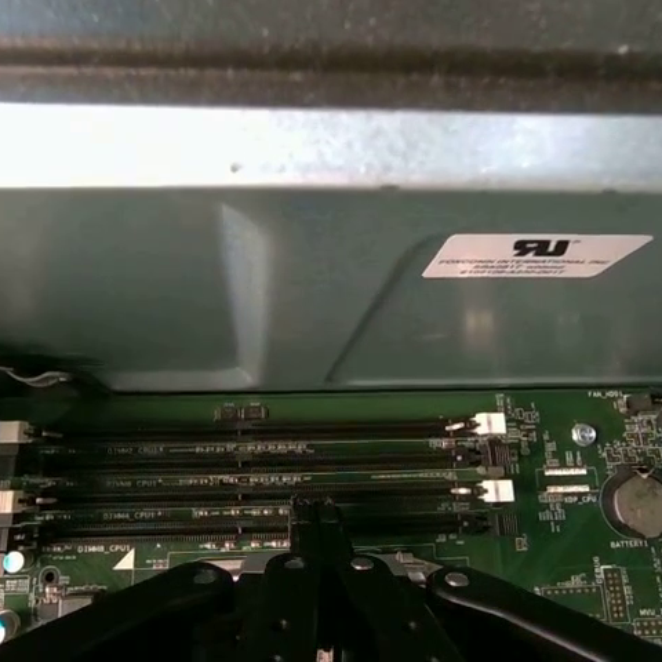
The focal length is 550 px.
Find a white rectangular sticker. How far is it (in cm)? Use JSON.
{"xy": [466, 255], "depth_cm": 8.5}
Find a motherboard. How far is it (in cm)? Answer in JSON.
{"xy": [2, 513], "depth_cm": 16.2}
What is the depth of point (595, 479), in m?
0.19
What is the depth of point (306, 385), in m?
0.18
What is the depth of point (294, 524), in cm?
14.1
